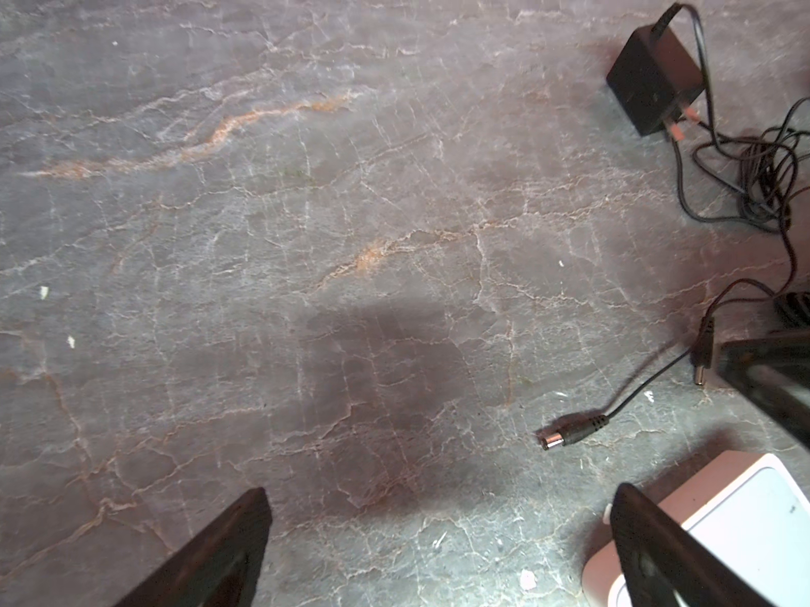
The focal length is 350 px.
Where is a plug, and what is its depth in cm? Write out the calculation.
Position in the image: (655, 80)
Opposite edges: (629, 37), (679, 119)
Size in the image = √((679 - 629)² + (119 - 37)²) = 96 px
Actual size ≈ 5.6 cm
Depth = focal length · actual size / size in the image = 350 · 5.6 / 96 = 20.4 cm
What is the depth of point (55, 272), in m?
0.172
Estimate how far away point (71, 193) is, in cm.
18.4
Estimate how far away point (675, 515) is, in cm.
15.6
